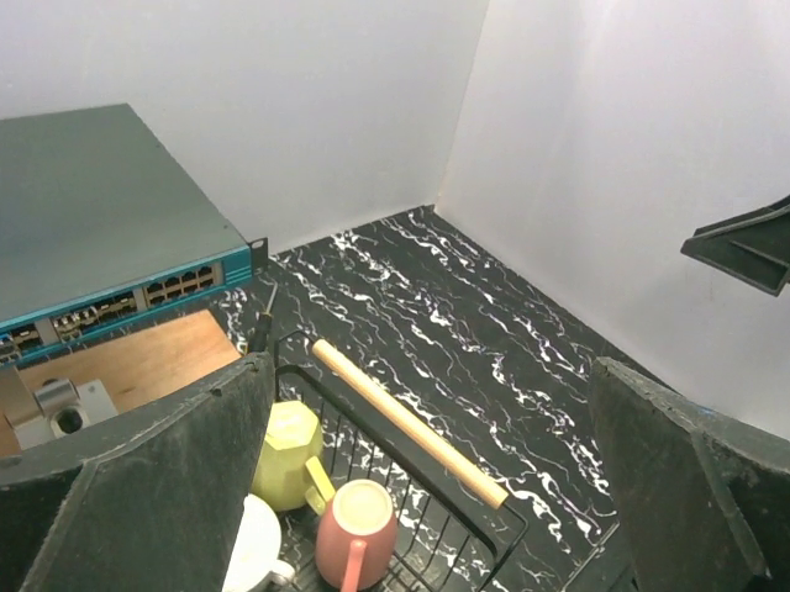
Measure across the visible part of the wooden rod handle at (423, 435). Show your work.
Real size ≈ 24.8 cm
Edge pixels: (314, 343), (502, 502)
Size in pixels = √((502 - 314)² + (502 - 343)²) = 246 px
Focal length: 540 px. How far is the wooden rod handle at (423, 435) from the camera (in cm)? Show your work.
Distance = focal length · real size / size in pixels = 540 · 24.8 / 246 = 54.4 cm
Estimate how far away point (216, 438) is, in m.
0.110
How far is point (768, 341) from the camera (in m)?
0.803
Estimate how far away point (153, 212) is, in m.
0.476
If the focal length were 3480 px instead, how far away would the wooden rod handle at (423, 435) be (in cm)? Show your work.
Distance = focal length · real size / size in pixels = 3480 · 24.8 / 246 = 350.8 cm
